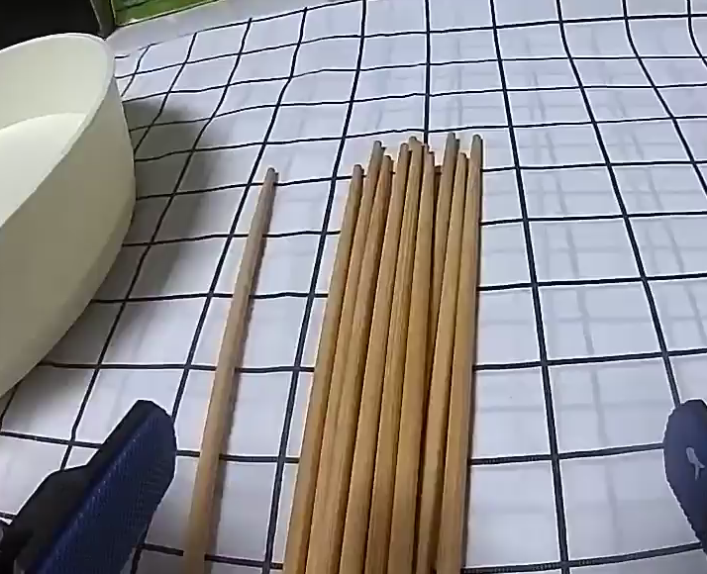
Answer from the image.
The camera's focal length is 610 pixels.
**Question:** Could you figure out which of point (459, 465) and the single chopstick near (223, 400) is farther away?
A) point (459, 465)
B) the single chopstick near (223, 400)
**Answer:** B

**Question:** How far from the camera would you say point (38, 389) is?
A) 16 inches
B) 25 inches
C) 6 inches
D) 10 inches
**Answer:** D

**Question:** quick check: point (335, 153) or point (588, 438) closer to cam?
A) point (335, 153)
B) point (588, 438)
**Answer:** B

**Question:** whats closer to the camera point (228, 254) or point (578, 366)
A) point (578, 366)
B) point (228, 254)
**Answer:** A

